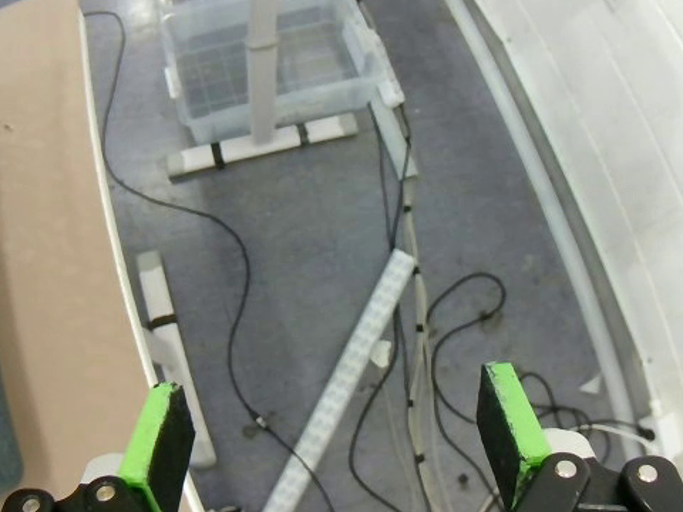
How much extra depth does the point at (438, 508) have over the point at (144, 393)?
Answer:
Approx. 83.8 centimeters.
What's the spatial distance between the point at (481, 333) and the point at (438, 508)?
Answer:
Approx. 45.6 centimeters.
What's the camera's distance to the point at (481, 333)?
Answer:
Approx. 127.7 centimeters.
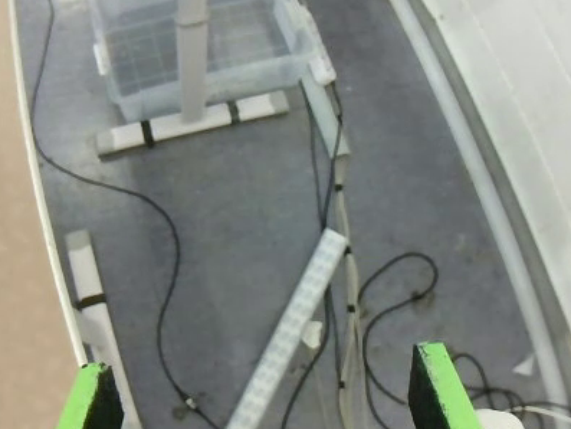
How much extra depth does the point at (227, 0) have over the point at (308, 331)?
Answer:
Approx. 25.9 centimeters.
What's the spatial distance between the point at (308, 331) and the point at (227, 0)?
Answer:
Approx. 98.8 centimeters.
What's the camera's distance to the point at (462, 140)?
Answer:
Approx. 144.1 centimeters.
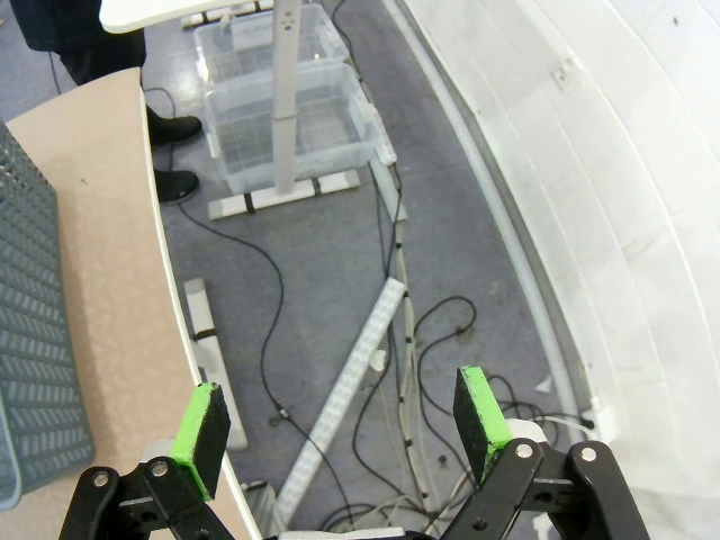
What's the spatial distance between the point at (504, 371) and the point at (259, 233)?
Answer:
Approx. 92.5 centimeters.
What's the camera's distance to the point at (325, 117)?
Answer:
Approx. 145.5 centimeters.
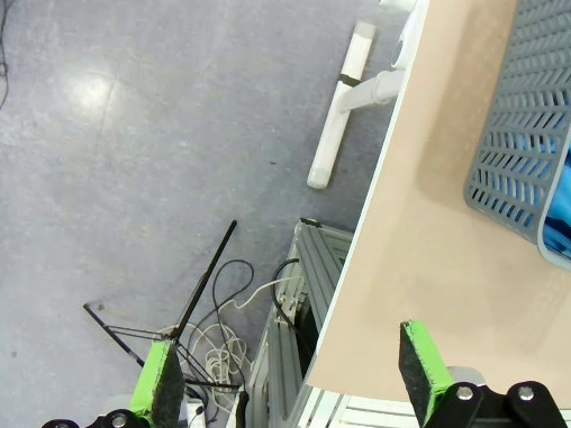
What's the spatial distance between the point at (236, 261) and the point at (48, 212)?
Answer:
Approx. 65.1 centimeters.
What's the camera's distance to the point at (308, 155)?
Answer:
Approx. 119.9 centimeters.
